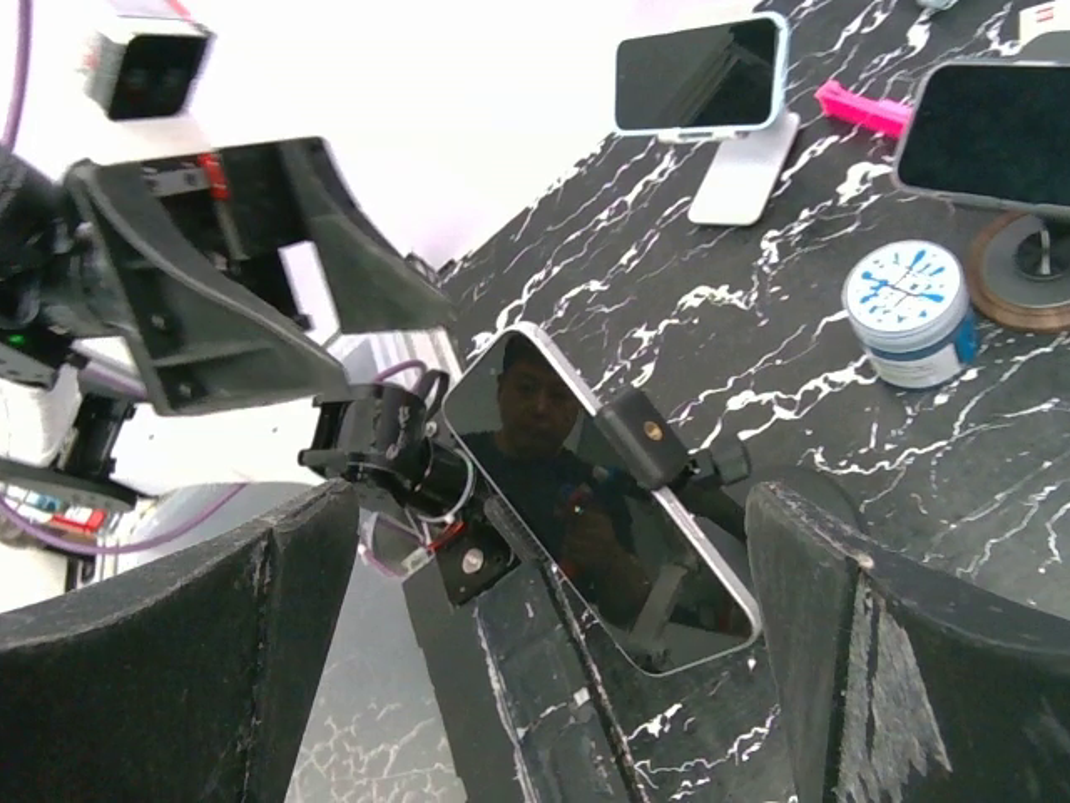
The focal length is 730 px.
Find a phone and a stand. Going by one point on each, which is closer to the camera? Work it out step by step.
Phone: at (636, 552), depth ≈ 27.6 cm
Stand: at (749, 158), depth ≈ 60.2 cm
Depths: 27.6 < 60.2
Closer to the camera: phone
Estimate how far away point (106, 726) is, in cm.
7.1
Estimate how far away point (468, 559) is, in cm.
58.2
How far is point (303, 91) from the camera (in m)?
0.660
